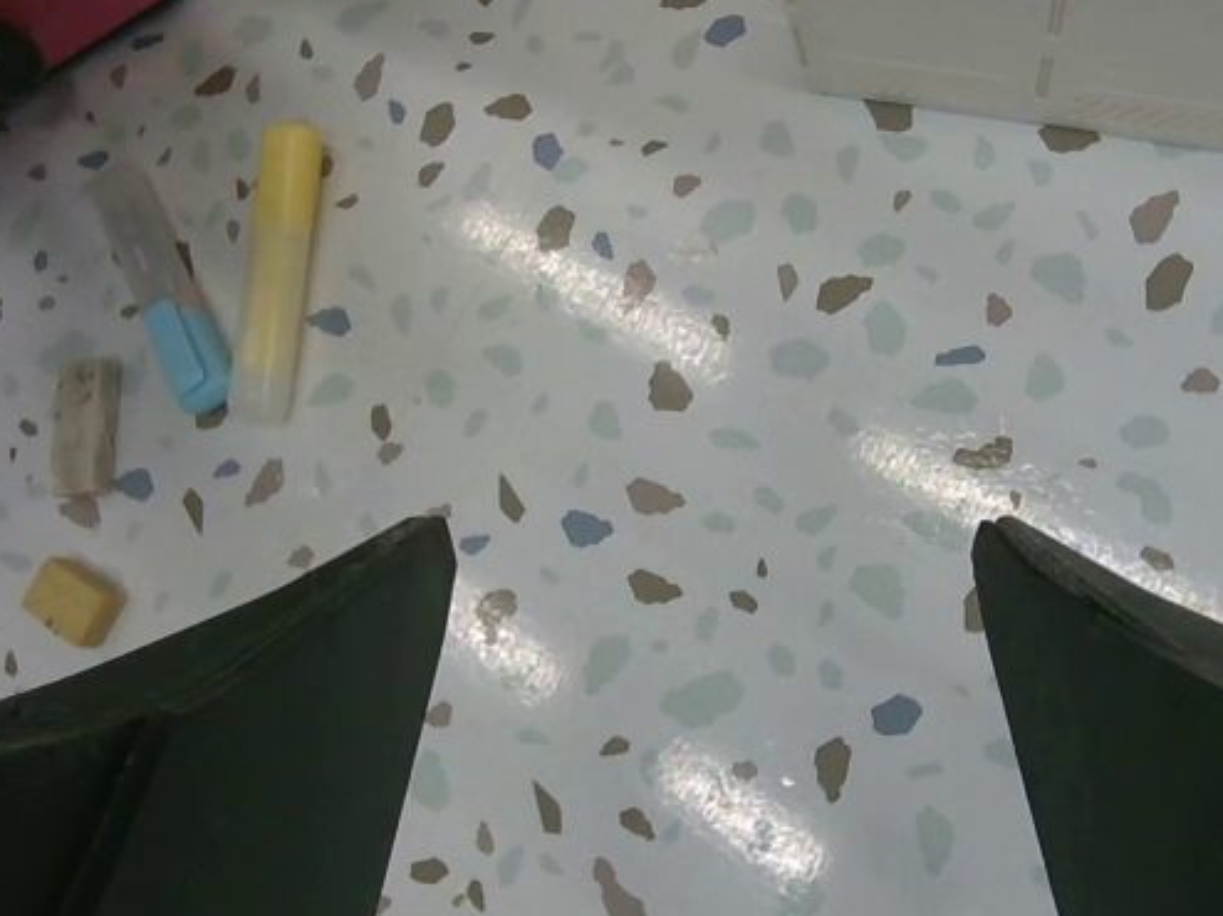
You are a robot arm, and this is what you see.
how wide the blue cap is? Around 2.3 centimetres, I'd say.
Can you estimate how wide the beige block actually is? Just about 2.4 centimetres.
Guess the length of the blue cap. Estimated 4.8 centimetres.
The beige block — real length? I'd put the beige block at 5.5 centimetres.
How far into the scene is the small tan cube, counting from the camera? About 36.5 centimetres.
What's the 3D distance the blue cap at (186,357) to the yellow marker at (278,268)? Straight line: 4.9 centimetres.
